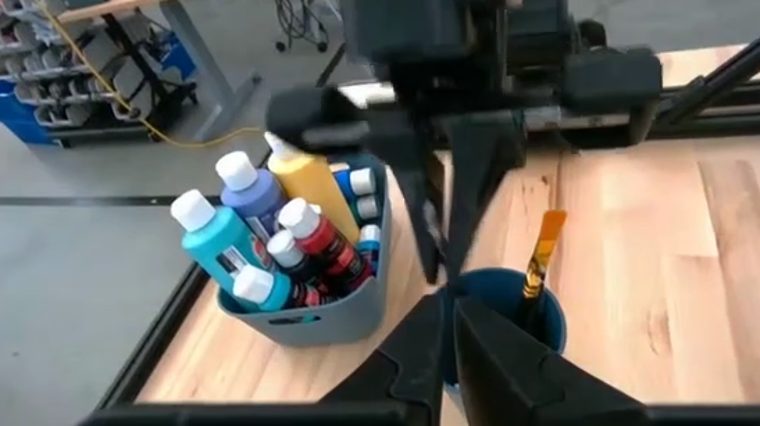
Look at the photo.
What's the sideways correction so the jaws line up with the wood-handled brush? Reply in plain English. -> 2.5 in right, more or less.
By how much should the gripper move forward to bring its tips level with the wood-handled brush? Reply in plain English. -> Something like 5.6 in.
